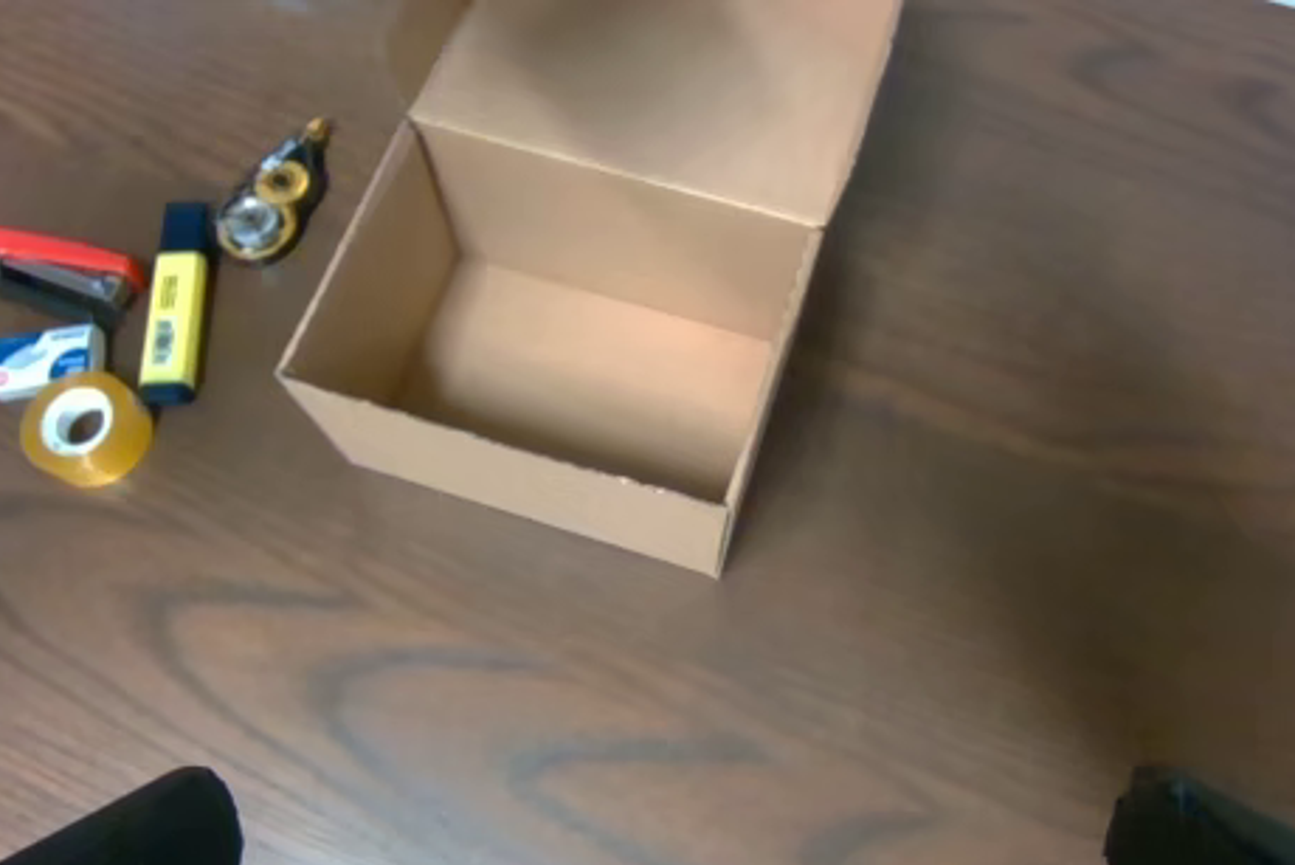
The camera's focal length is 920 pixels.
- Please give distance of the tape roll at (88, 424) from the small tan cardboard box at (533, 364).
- 226 millimetres.
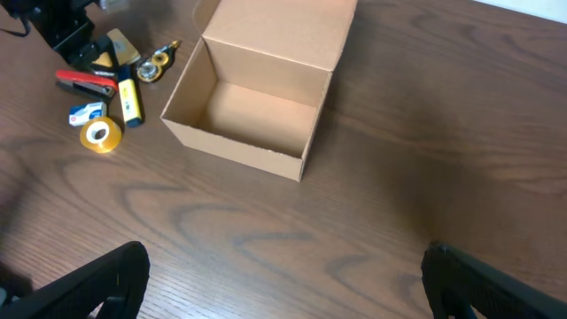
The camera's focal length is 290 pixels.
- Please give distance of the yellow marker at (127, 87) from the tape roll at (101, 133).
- 86 millimetres.
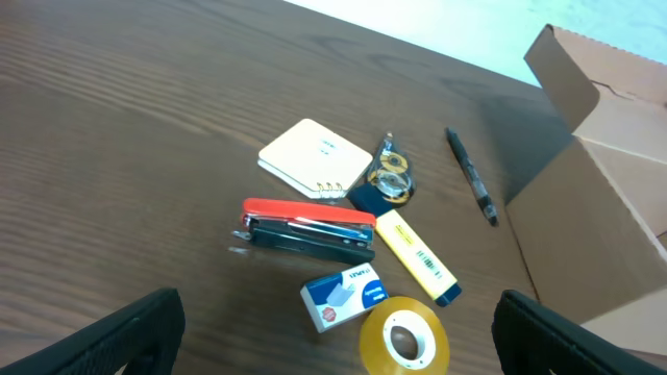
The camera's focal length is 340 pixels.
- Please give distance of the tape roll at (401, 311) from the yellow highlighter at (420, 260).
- 49 millimetres.
